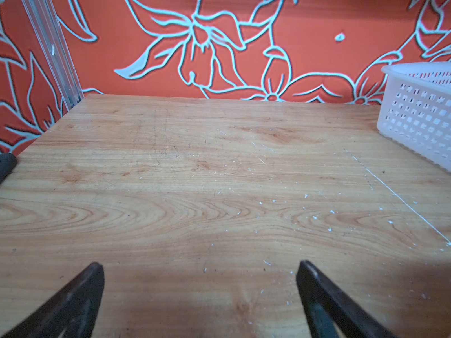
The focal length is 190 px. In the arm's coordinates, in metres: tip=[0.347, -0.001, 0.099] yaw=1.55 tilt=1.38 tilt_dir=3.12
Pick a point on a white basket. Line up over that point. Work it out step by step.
White basket: at (423, 113)
Going straight down, the gripper lands at: (198, 326)
Error right in the picture ≈ 0.349 m
Error up in the picture ≈ 0.233 m
Picture right, in the arm's axes = (cos(yaw), sin(yaw)) = (cos(1.55), sin(1.55)) = (0.021, 1.000)
Picture up, in the arm's axes = (-sin(yaw), cos(yaw)) = (-1.000, 0.021)
Move = error right * picture right + error up * picture up = 0.349 * (0.021, 1.000) + 0.233 * (-1.000, 0.021) = (-0.226, 0.354) m
Goal = tip + move = (0.347, -0.001) + (-0.226, 0.354) = (0.121, 0.353) m
Length of the move = sqrt((-0.226)^2 + 0.354^2) = 0.420 m
Lined up already (within 0.02 m)? 0.420 >= 0.02, so no
